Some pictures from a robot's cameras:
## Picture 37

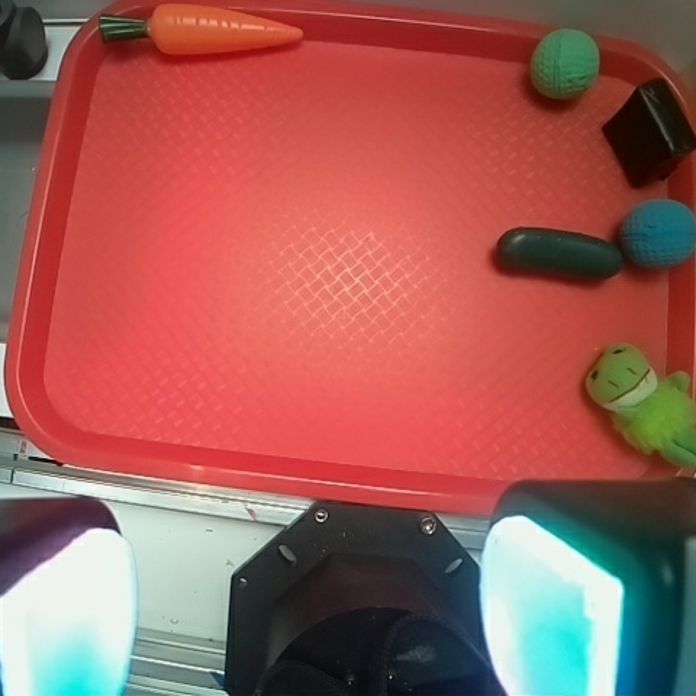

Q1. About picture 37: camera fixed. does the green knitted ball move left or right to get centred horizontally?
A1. left

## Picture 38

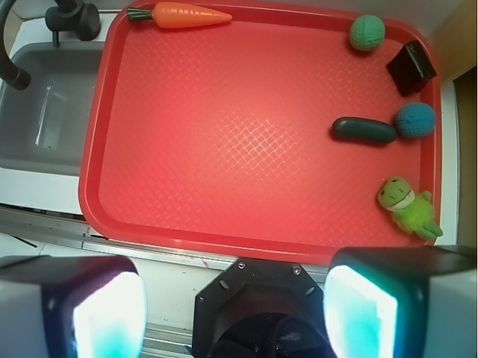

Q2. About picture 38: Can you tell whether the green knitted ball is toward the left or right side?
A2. right

